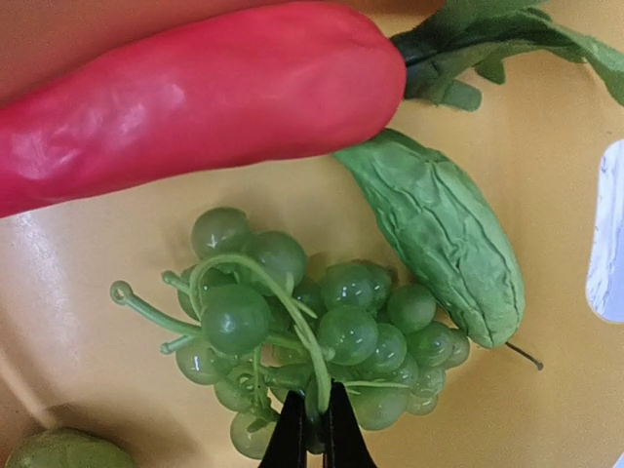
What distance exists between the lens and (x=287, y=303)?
0.10m

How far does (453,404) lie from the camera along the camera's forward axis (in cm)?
15.2

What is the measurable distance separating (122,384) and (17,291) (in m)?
0.06

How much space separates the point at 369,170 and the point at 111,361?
117 millimetres

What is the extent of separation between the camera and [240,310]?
0.08 m

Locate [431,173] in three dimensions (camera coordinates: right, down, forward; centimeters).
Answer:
(3.8, -1.7, 9.4)

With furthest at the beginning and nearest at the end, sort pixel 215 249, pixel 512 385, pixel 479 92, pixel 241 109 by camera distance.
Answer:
pixel 512 385 > pixel 479 92 > pixel 215 249 > pixel 241 109

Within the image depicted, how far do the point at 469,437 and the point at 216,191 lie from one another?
0.16m

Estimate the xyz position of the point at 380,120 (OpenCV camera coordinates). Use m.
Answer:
(0.019, -0.028, 0.081)

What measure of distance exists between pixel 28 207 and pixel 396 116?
12.5 cm

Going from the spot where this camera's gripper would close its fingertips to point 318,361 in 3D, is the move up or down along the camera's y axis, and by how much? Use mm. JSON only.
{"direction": "up", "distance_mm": 17}

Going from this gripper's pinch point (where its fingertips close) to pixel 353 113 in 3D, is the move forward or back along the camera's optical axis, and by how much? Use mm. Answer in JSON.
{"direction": "back", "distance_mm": 18}

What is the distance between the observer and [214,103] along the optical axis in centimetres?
6.4

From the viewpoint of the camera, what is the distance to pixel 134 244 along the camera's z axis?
0.10m

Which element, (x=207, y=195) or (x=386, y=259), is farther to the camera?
(x=386, y=259)

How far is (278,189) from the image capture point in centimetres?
11.4

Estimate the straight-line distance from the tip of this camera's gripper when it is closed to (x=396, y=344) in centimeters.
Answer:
3.5

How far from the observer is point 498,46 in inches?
2.81

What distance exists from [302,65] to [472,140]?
0.326 feet

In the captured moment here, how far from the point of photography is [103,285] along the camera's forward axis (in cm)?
10.1

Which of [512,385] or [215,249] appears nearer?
[215,249]

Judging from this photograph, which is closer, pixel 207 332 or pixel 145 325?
pixel 207 332

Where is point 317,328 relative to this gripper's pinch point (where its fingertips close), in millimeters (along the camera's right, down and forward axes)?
(3, -21, 9)

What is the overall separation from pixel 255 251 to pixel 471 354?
14.5 cm

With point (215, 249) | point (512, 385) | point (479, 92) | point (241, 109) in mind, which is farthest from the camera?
point (512, 385)

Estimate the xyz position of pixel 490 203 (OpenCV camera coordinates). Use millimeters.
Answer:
(89, -13, 144)

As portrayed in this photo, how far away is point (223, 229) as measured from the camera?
9.8 cm
